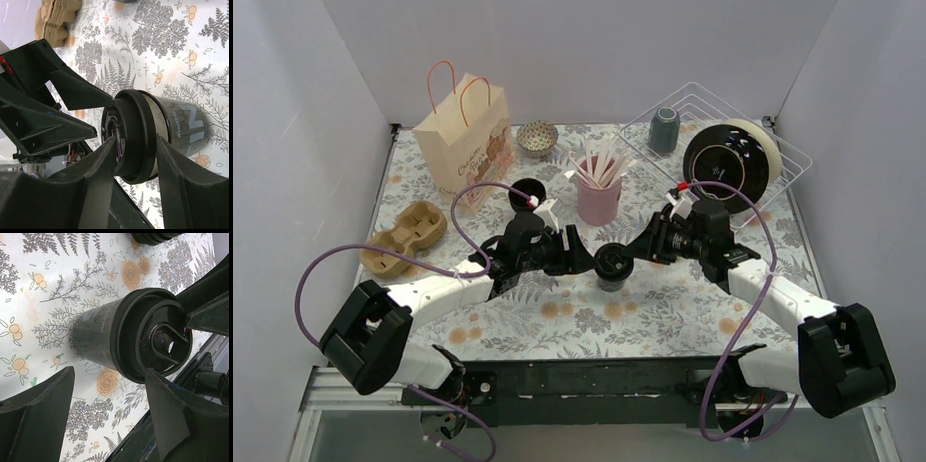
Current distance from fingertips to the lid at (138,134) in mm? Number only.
6
